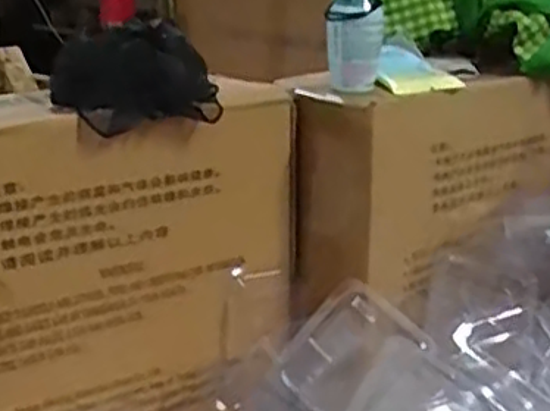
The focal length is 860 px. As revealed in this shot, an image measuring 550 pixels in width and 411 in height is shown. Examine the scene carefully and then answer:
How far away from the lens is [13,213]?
506mm

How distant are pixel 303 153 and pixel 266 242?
0.232ft

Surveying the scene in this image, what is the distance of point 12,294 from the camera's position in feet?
1.698

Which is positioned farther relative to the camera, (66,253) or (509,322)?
(509,322)

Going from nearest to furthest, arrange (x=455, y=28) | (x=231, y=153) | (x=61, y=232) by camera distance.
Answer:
(x=61, y=232) → (x=231, y=153) → (x=455, y=28)

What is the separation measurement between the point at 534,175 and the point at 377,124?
206 mm

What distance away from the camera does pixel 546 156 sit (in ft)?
2.427

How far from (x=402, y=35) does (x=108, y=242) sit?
31.8cm

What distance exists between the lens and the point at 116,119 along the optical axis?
527mm

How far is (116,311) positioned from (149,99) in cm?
14.4

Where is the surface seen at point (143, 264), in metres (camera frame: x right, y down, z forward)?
(-0.088, 0.040, 0.569)

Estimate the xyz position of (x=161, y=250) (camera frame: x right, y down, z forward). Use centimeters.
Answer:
(-7.7, 3.0, 57.4)

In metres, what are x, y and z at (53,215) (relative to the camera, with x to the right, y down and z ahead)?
(-0.137, 0.006, 0.523)

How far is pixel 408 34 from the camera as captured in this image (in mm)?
719

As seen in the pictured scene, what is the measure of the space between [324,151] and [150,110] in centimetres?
14.5

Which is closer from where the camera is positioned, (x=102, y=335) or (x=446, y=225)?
(x=102, y=335)

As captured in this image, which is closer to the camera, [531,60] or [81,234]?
[81,234]

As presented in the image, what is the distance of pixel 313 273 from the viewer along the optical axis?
63.3cm

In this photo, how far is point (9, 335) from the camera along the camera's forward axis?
1.722 feet

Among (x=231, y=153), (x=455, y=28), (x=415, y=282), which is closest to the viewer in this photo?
(x=231, y=153)

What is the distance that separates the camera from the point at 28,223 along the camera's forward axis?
1.687ft

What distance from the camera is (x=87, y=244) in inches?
21.28

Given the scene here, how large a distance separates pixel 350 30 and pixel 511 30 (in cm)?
16.8
